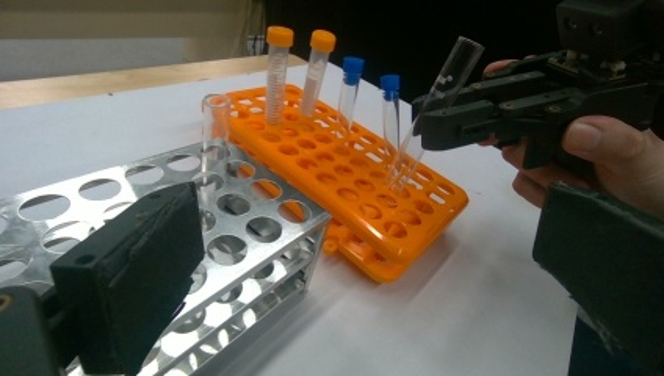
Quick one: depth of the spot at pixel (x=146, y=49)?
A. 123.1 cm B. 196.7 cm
B.
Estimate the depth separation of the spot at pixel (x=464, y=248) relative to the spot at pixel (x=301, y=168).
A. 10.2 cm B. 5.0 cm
B.
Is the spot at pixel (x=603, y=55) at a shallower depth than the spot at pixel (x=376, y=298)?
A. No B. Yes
B.
